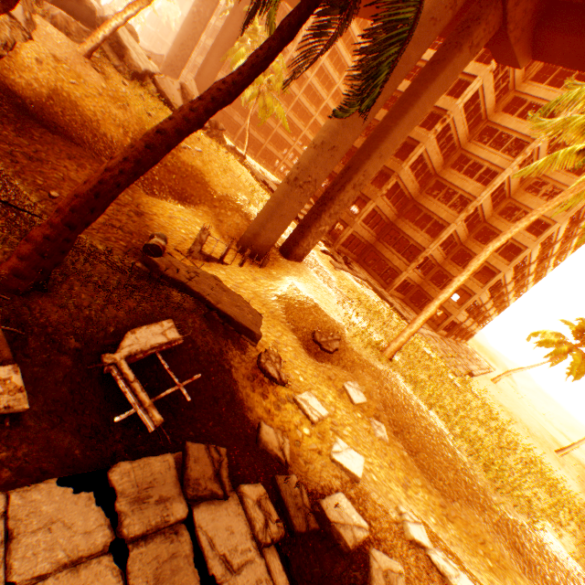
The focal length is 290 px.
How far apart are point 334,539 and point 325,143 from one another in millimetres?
14090

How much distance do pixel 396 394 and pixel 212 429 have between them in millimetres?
8896

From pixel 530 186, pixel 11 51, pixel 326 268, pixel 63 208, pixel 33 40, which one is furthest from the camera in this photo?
pixel 530 186

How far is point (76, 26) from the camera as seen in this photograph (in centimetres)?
1374

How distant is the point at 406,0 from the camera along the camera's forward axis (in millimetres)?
4570

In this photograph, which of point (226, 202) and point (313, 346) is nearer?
point (313, 346)

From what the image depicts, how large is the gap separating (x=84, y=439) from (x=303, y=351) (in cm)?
829

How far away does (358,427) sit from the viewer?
949 centimetres

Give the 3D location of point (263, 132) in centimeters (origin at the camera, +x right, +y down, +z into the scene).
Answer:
(-554, -3088, 5631)

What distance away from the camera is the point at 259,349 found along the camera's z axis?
9148 mm

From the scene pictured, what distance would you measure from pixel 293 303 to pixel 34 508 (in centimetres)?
1078

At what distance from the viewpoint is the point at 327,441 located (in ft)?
25.4

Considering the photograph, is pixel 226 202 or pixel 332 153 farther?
pixel 226 202

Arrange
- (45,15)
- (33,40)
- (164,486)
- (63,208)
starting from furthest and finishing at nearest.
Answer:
(45,15), (33,40), (63,208), (164,486)

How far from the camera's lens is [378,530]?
6027mm

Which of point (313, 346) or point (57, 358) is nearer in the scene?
point (57, 358)

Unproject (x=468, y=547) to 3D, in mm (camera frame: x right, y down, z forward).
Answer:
(5052, 7336, 8398)

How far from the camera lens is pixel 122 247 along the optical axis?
8.42 m

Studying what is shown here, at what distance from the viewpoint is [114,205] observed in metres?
10.5

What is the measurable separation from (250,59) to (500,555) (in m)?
14.5

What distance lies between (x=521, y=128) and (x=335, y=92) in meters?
39.2

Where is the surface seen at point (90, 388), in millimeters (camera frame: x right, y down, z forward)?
(-2885, 1381, 4188)

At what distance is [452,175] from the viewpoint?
27.9 m
